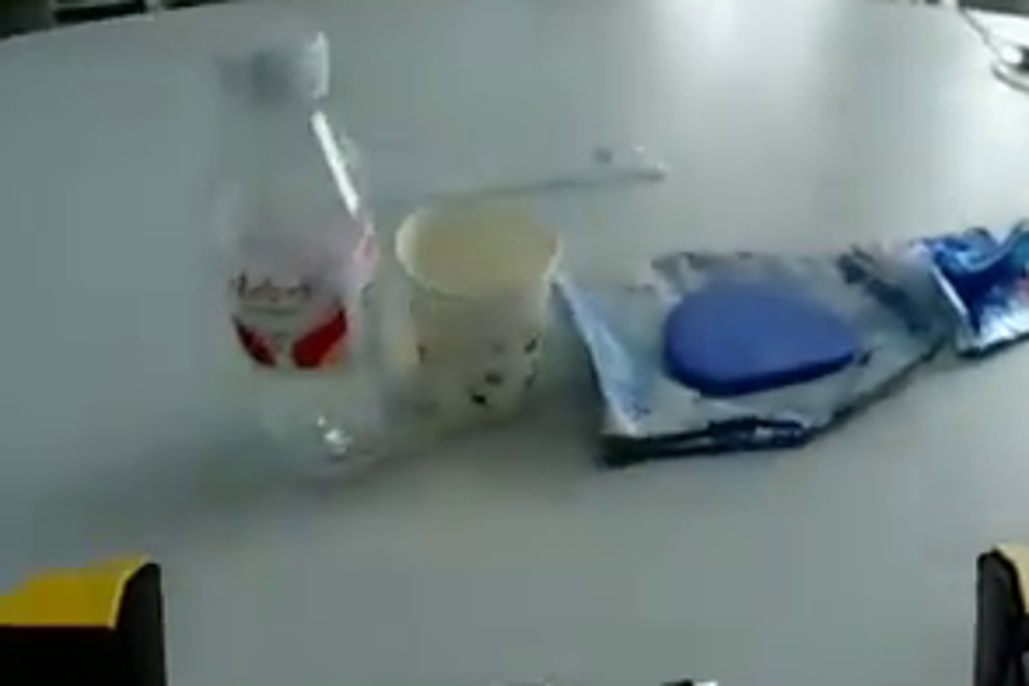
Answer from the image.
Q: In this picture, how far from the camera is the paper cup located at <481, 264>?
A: About 31.6 cm from the camera.
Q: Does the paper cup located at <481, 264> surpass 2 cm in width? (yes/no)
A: yes
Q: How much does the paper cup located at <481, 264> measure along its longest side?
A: 9.3 cm, roughly.
